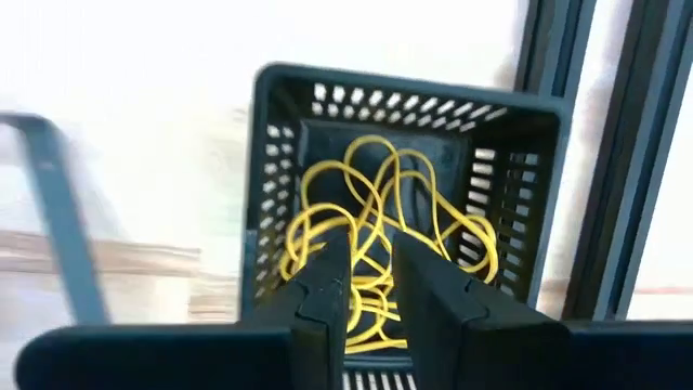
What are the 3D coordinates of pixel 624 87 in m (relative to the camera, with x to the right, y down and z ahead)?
(0.143, -0.054, 0.178)

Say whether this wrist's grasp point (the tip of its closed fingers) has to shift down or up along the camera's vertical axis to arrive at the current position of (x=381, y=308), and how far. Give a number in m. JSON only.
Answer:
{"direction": "down", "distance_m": 0.041}

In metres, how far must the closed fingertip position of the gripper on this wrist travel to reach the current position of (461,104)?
0.065

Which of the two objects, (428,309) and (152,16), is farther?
(152,16)

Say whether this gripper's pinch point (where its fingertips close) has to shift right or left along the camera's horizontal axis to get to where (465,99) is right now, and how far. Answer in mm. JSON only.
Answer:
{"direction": "right", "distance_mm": 33}

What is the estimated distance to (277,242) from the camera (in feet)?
0.518

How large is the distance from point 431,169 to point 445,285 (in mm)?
107

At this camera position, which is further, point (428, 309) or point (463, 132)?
point (463, 132)

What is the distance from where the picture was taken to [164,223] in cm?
17.2

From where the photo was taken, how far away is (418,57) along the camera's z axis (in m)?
0.171

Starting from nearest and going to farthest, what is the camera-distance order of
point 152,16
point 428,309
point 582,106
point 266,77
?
point 428,309 < point 266,77 < point 152,16 < point 582,106

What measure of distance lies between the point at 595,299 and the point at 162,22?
253 millimetres

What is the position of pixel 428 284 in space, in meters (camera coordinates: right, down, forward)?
(0.018, 0.020, 0.078)

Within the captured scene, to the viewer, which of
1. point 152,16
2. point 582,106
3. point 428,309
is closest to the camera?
point 428,309

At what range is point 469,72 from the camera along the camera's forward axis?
0.573 feet

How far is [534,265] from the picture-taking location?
0.136 m

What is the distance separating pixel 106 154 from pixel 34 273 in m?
0.069

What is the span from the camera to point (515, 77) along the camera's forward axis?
0.177m

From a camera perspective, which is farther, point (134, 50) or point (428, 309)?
point (134, 50)

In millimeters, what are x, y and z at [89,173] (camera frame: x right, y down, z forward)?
(-120, -9, 166)

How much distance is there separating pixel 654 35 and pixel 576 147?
6.0 cm

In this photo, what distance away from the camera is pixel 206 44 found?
0.162m

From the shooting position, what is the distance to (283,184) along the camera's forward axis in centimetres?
15.5

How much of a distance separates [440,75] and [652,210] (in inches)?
5.01

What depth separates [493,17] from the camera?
6.76 inches

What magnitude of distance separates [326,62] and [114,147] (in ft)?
0.354

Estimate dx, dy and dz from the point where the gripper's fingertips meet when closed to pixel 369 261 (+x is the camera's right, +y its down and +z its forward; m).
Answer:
(0.003, 0.017, 0.072)
